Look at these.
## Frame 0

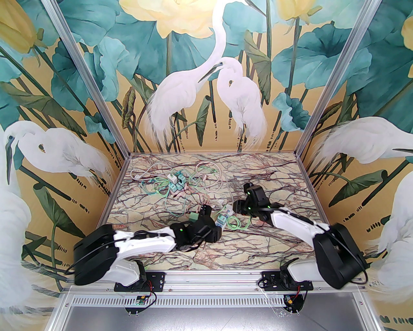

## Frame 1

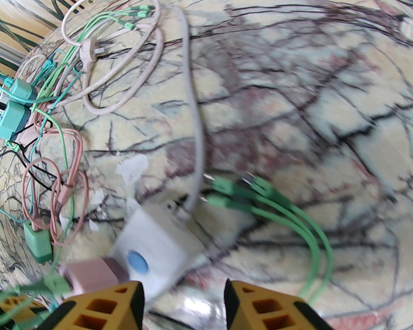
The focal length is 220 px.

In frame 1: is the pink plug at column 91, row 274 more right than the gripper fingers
no
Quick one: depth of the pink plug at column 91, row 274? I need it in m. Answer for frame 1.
0.113 meters
